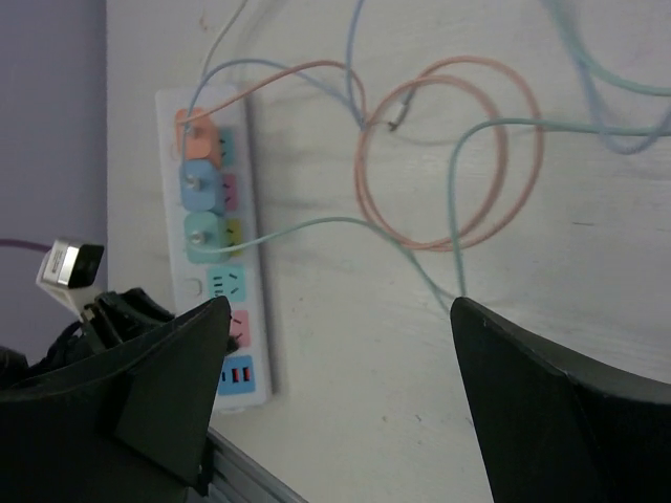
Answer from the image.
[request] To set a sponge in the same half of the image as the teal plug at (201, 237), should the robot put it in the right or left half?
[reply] Left.
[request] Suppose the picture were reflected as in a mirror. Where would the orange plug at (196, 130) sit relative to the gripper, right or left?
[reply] Right.
